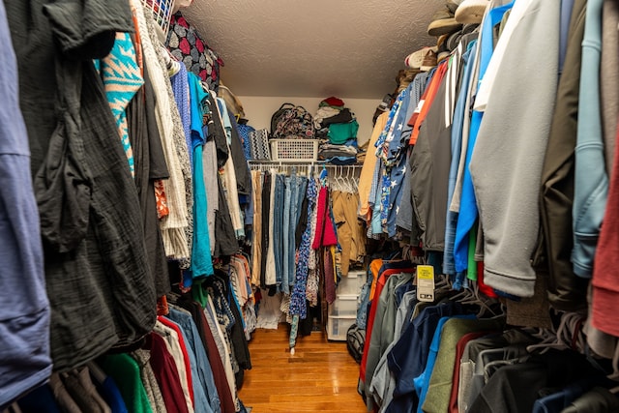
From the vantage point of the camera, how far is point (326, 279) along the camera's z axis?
2125 millimetres

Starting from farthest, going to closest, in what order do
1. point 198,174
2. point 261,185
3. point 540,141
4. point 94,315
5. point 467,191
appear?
1. point 261,185
2. point 198,174
3. point 467,191
4. point 540,141
5. point 94,315

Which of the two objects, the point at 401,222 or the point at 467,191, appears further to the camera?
the point at 401,222

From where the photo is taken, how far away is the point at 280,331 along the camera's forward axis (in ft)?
8.08

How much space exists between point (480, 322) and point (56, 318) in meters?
1.14

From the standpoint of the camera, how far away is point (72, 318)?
38cm

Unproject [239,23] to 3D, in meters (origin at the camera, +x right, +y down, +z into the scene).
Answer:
(-0.38, -1.00, 1.49)

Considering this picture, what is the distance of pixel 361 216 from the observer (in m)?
1.80

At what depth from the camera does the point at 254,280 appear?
6.84ft

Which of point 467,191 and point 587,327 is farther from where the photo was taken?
point 467,191

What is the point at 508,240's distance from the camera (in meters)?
0.50

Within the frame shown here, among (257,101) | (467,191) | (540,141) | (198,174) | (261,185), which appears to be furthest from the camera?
(257,101)

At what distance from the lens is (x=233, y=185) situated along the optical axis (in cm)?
134

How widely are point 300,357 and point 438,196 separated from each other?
5.89 ft

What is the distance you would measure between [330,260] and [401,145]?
47.3 inches

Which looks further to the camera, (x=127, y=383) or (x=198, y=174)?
(x=198, y=174)

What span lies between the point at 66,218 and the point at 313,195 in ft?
5.83

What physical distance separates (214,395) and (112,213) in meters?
1.04

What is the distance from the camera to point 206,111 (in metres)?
1.09

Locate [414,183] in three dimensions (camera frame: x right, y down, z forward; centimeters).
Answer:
(35, -8, 92)

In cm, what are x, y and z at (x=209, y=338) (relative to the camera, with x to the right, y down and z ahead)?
(-46, 60, 125)

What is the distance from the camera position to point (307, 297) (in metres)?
2.19

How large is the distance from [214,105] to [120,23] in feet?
2.74
